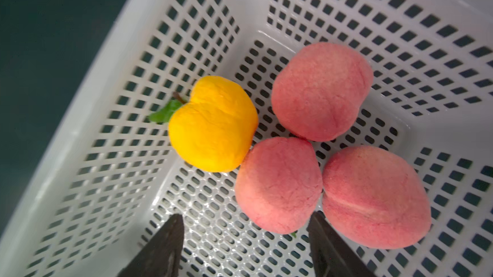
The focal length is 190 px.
[request] Would the fingertips stop short of being level with the yellow fruit at [212, 124] if the gripper moved 2 cm the way it points?
(1) Yes
(2) No
[reply] 1
[request] moving the gripper right: does that increase its distance from the yellow fruit at [212, 124]?
(1) No
(2) Yes
[reply] 2
[request] Along the camera's axes, how far is it from the white perforated basket at [88, 139] to the yellow fruit at [212, 124] in each of left/right, up/down and forward/back?
(1) 7.7 cm to the right; 0.9 cm up; 1.5 cm forward
(2) 7.7 cm to the left; 0.9 cm up; 1.5 cm forward
[reply] 1
